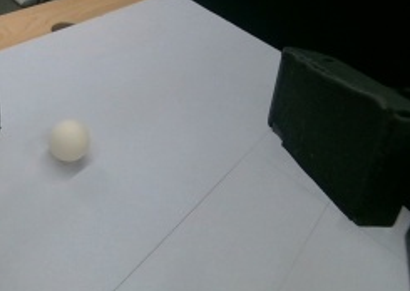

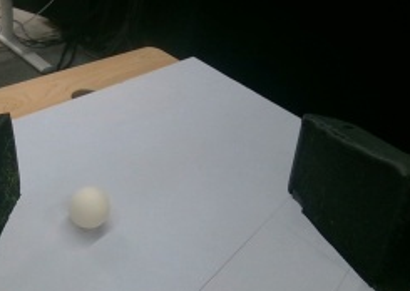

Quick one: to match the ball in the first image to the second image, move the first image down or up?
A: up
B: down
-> B
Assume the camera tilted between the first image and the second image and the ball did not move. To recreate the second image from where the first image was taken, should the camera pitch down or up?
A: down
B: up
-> B
